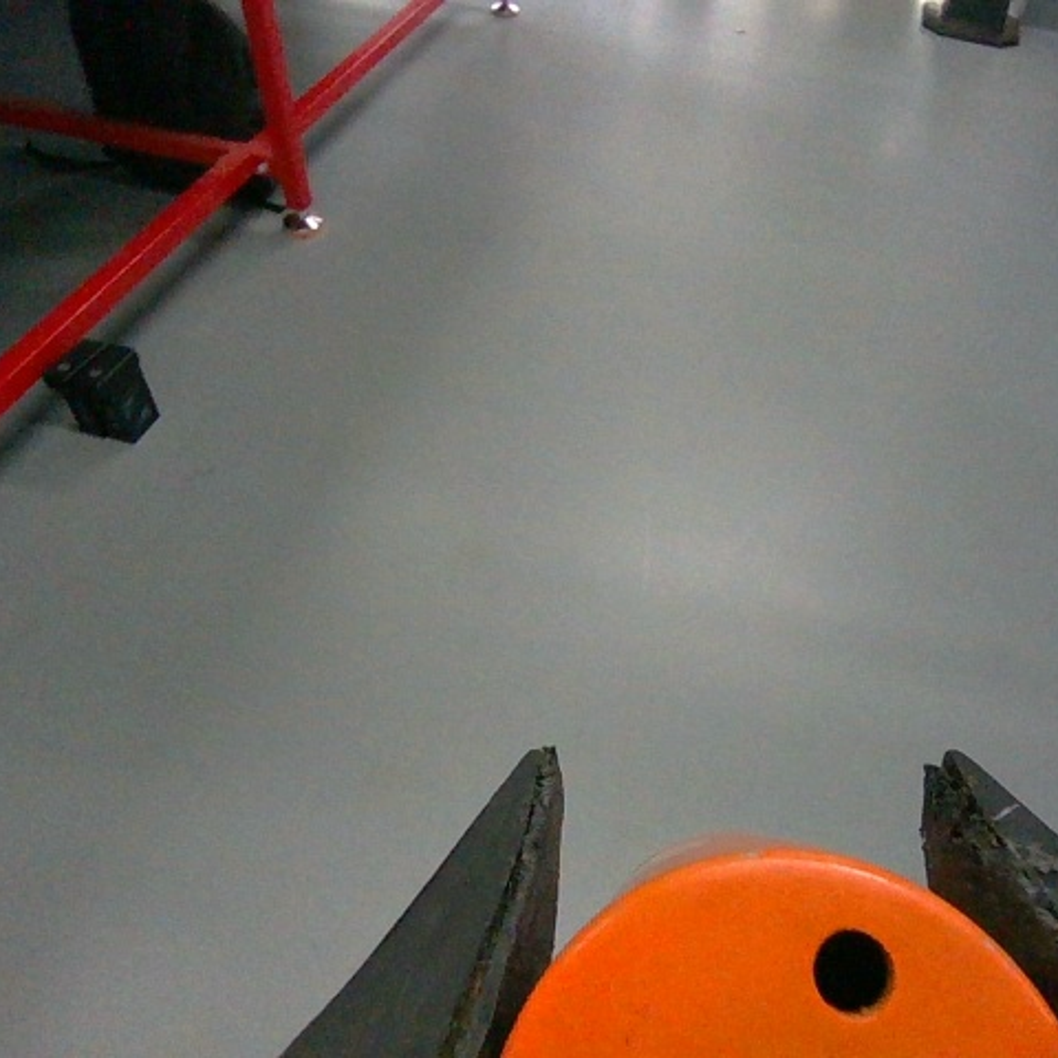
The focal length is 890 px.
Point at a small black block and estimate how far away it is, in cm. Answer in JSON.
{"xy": [100, 380], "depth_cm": 131.2}
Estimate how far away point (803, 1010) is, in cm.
6.5
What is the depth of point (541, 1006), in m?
0.07
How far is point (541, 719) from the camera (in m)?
1.15
